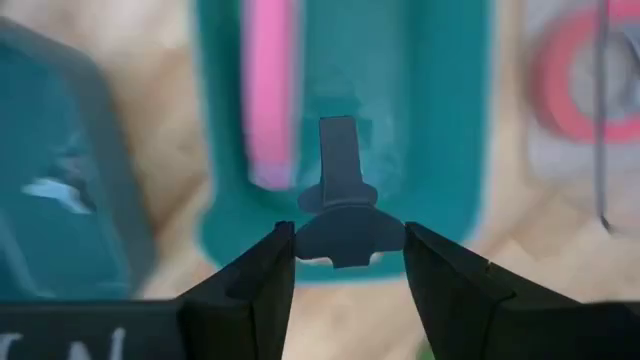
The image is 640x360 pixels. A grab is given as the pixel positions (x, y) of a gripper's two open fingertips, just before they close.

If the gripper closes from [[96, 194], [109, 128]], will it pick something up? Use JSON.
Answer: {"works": false, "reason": "slips"}

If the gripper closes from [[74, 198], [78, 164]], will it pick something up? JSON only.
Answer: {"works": true}

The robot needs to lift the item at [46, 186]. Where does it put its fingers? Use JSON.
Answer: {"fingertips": [[71, 201], [74, 160]]}

